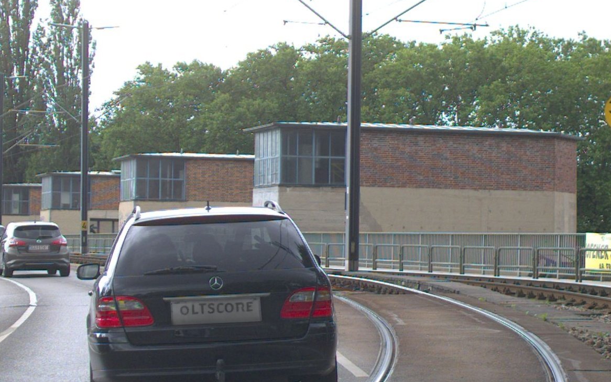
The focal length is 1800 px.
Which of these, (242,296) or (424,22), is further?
(424,22)

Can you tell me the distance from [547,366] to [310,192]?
179 feet

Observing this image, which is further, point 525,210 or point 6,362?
point 525,210

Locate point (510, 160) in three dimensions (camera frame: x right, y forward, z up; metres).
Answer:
(8.40, 73.79, 1.23)

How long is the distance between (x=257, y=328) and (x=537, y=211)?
209 ft

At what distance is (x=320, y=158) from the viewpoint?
71.6m

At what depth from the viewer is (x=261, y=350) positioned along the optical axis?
11304 mm

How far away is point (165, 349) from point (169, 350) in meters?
0.03

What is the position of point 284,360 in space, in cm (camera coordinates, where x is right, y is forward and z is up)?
(-13, 1119, -105)

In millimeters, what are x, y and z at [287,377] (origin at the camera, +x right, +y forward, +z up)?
(-114, 11232, -1156)

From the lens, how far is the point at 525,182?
73.9m

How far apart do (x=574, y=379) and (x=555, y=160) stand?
194ft

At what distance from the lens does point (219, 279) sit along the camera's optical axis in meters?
11.2

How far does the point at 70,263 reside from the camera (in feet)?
156

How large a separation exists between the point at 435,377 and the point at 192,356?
17.3 feet

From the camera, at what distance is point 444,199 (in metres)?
72.9

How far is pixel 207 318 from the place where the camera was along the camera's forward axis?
11.2 meters

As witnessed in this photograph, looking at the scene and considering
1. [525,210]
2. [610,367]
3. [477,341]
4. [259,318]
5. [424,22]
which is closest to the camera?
[259,318]

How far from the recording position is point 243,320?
11.2 m

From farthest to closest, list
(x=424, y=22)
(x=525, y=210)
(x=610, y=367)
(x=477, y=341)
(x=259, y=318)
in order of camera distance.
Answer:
1. (x=525, y=210)
2. (x=424, y=22)
3. (x=477, y=341)
4. (x=610, y=367)
5. (x=259, y=318)

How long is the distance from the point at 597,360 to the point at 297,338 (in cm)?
688

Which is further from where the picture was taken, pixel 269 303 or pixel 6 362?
pixel 6 362

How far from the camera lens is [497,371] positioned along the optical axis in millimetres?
16354
